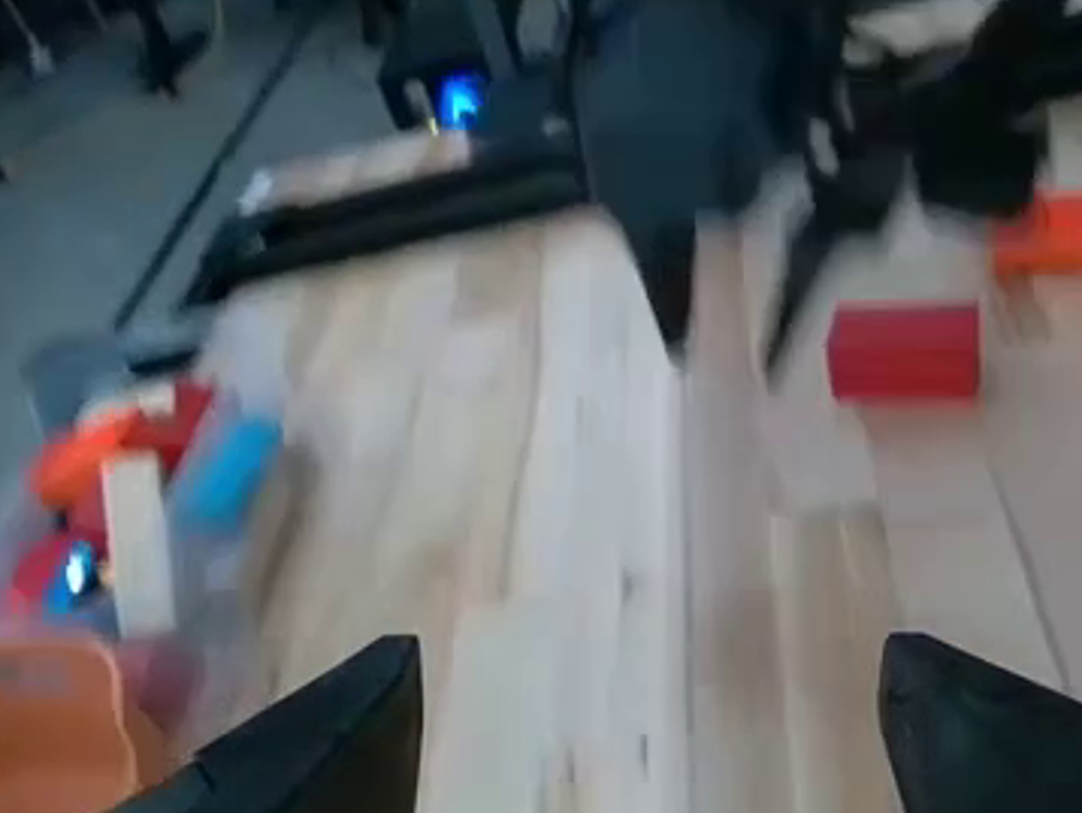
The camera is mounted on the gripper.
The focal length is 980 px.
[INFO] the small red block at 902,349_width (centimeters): 3.9
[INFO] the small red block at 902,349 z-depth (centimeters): 41.1
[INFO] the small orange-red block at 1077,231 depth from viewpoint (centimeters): 44.1
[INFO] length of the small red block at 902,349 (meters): 0.061
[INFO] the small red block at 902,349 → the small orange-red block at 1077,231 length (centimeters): 11.2
